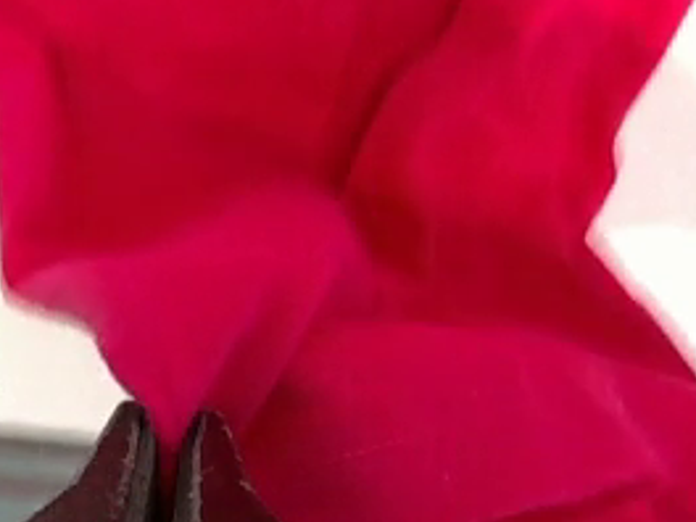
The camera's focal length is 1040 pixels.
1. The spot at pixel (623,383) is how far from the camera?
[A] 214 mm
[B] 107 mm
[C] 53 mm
A
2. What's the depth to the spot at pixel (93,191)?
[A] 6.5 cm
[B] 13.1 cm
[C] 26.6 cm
C
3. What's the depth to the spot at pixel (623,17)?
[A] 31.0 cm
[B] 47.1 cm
A
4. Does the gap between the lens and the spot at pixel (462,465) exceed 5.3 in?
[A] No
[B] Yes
B
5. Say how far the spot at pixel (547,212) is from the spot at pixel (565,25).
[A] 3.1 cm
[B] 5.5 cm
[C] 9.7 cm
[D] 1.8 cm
B
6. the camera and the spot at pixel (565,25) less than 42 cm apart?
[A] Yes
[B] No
A
